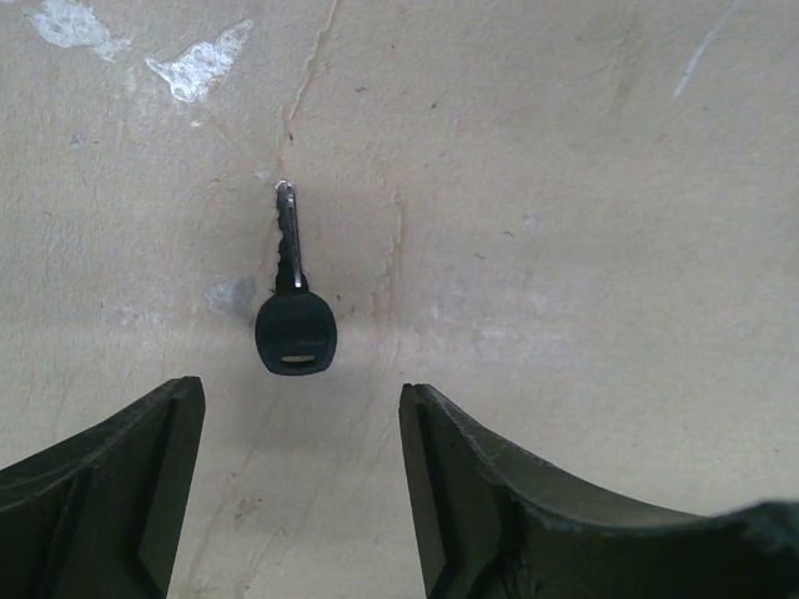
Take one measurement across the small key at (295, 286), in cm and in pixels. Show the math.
Actual size ≈ 5.8 cm
Edges: (295, 197), (295, 374)
Apparent size = 374 − 197 = 177 px
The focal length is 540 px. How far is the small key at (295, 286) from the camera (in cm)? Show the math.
Distance = focal length × actual size / apparent size = 540 × 5.8 / 177 = 17.7 cm
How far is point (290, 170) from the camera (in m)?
0.162
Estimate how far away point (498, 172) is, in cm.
16.4
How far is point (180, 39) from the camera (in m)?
0.148
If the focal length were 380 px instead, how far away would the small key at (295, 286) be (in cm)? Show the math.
Distance = focal length × actual size / apparent size = 380 × 5.8 / 177 = 12.5 cm
